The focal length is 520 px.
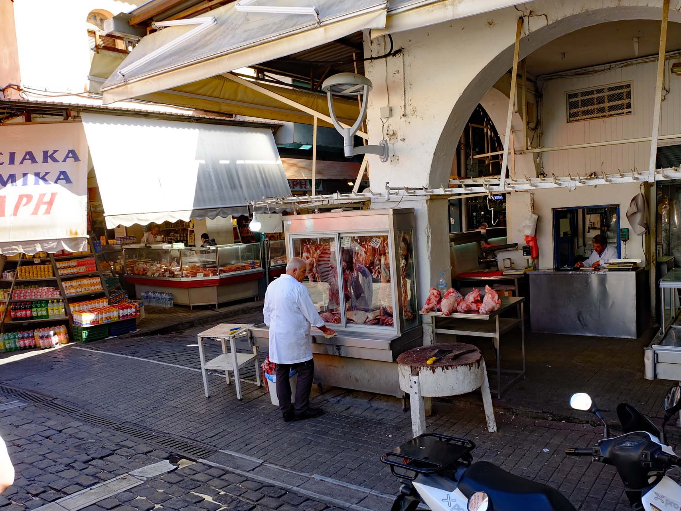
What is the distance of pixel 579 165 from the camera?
962 centimetres

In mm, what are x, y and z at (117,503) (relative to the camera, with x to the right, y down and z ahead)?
(-1914, 2127, 4516)

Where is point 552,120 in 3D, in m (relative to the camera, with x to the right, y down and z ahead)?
(4.10, -2.61, 9.93)

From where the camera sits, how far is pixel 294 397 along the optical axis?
6.49 m

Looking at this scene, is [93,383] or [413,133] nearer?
[413,133]

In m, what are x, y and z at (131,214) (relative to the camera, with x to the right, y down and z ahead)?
(-3.76, -0.74, 9.48)

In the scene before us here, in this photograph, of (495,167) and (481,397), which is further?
(495,167)

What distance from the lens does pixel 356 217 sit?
20.5 ft

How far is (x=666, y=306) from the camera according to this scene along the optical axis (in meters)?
4.80

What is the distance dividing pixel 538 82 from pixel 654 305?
4.66 m

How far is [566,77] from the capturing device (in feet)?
31.9

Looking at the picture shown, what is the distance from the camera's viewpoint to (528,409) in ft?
18.1

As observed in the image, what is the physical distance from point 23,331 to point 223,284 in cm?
445

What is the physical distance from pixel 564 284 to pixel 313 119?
526 cm

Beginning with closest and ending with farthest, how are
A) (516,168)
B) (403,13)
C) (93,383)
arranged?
(403,13) < (93,383) < (516,168)

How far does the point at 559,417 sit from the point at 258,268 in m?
10.2

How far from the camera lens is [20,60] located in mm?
8517

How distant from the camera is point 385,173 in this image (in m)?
6.72

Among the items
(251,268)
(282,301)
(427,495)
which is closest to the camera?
(427,495)

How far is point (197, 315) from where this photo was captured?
42.0ft

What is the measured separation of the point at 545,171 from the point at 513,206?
89cm

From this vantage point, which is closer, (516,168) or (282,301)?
(282,301)

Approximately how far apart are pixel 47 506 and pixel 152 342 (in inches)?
245
